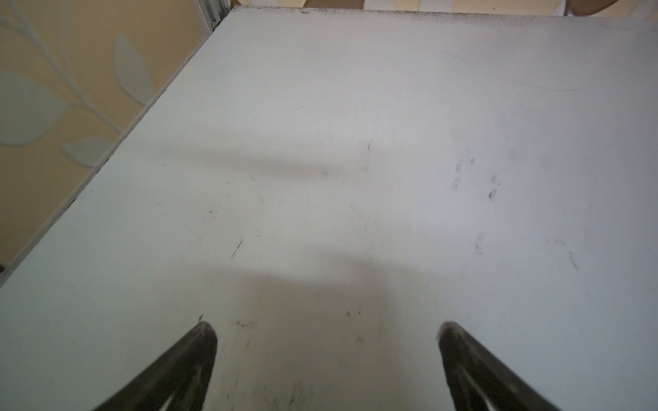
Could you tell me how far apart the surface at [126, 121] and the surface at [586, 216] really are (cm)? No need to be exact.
about 45 cm
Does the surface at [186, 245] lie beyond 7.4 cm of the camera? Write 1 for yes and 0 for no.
1
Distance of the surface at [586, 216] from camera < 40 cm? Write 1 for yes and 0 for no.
1
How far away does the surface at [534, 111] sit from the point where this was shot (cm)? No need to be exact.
about 21 cm
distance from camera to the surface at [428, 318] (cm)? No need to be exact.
about 13 cm
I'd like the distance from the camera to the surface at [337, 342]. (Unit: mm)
about 125 mm
